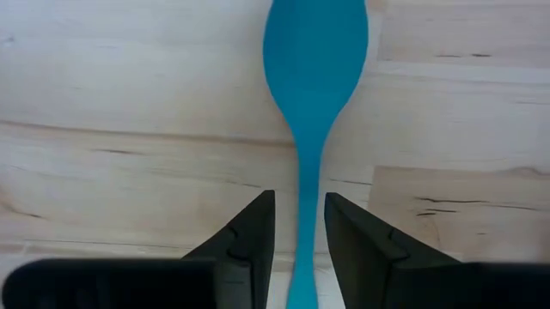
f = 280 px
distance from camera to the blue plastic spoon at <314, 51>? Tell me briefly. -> 104 millimetres from the camera.
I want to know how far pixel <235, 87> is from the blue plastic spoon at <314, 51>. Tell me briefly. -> 35 millimetres
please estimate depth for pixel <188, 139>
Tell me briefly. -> 124 millimetres.
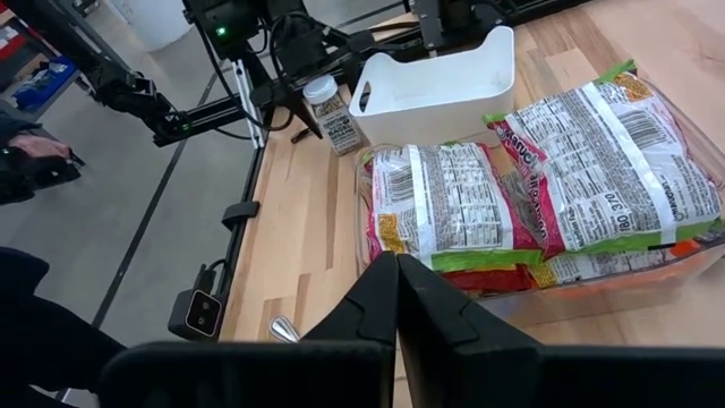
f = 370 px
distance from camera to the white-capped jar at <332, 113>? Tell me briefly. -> 482 millimetres from the camera.
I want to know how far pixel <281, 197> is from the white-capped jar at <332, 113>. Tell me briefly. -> 145 millimetres
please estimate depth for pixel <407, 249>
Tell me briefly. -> 260 millimetres.
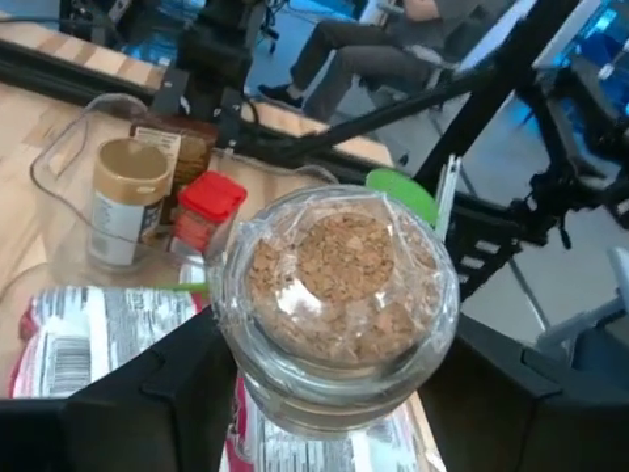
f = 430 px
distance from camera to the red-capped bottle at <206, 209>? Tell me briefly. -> 374 millimetres from the camera.
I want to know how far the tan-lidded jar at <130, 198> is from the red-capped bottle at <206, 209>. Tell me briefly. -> 69 millimetres
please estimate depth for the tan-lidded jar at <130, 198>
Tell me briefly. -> 326 millimetres.
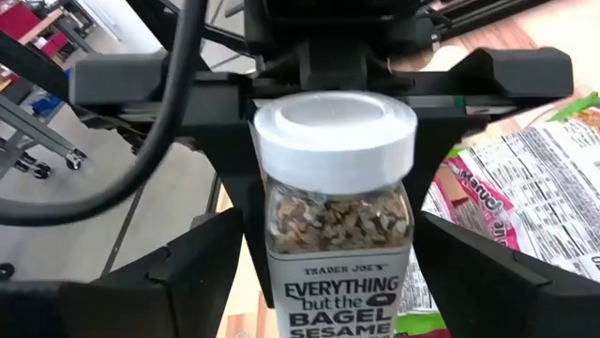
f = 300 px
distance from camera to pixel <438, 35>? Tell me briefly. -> 508 millimetres from the camera.
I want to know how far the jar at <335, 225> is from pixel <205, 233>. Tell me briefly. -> 34 millimetres
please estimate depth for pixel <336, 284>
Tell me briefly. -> 88 millimetres.
